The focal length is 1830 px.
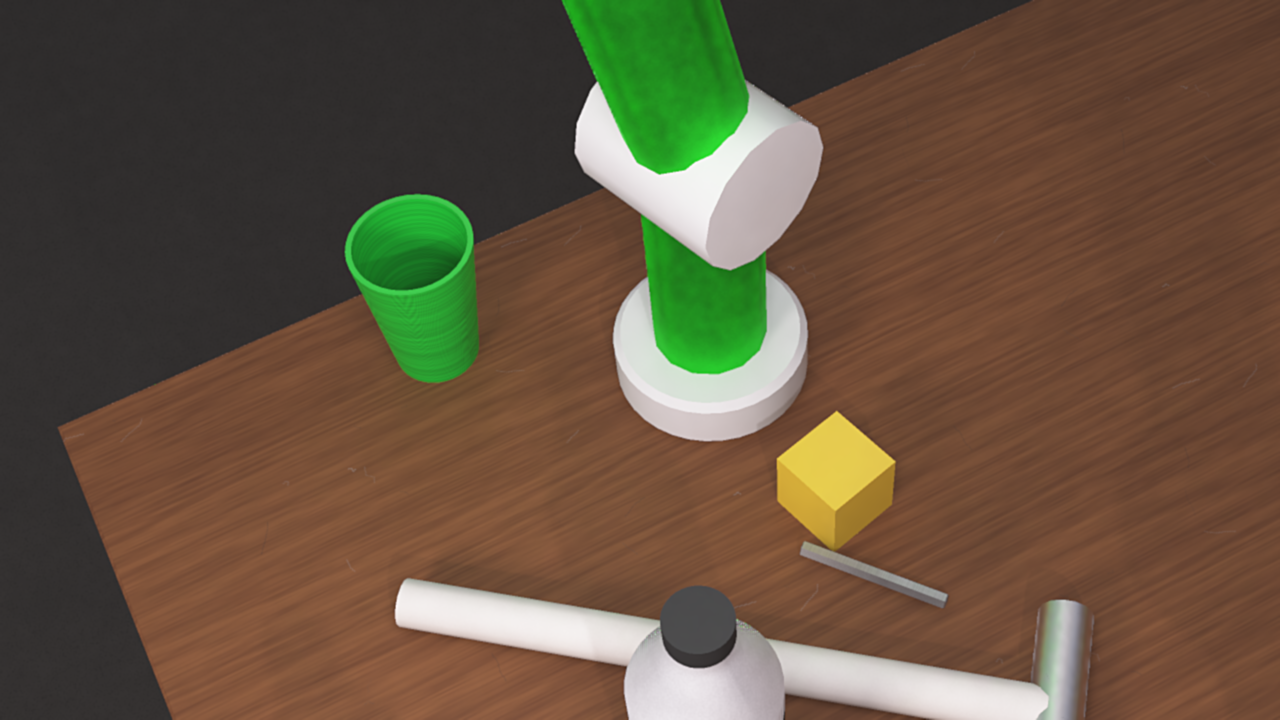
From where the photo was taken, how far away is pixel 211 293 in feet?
6.803

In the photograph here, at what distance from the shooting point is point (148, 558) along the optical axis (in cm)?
98.2

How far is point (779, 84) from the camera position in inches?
86.56

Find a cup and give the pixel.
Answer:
(417, 259)

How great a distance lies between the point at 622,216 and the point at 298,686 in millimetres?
342

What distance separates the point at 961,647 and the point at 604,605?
0.599 feet

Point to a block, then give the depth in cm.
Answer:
[835,481], 93.0 cm

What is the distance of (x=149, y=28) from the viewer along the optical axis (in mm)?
2330

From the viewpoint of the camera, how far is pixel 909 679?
2.898 ft

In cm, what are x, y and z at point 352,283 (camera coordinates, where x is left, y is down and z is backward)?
(32.4, -8.6, -206.8)

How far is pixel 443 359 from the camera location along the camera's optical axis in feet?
3.330

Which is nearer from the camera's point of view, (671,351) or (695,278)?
(695,278)

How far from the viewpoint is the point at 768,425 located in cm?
100.3

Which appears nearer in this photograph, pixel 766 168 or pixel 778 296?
pixel 766 168

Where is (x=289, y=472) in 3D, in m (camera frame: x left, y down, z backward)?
(0.193, 0.062, -1.007)

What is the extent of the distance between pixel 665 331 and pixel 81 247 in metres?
1.340

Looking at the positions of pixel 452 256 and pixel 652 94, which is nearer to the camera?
pixel 652 94

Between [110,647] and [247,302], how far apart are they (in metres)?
0.434

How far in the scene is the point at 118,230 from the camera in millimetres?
2138
